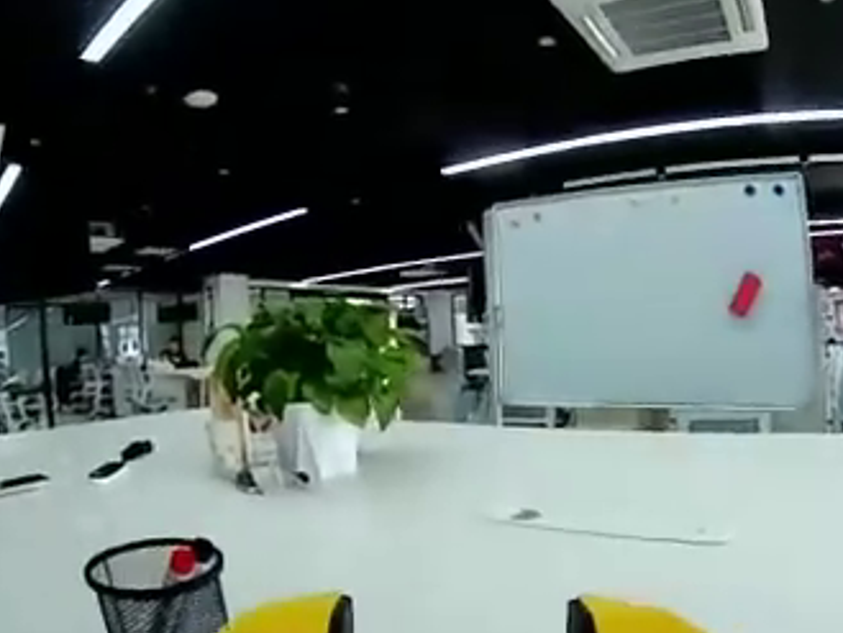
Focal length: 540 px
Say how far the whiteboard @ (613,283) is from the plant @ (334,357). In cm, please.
The distance is about 88.4 centimeters.

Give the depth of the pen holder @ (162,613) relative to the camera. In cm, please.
Around 23.7 centimeters.

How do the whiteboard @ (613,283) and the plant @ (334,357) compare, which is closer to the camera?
Going with the plant.

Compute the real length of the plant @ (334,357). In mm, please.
About 329 millimeters, I think.

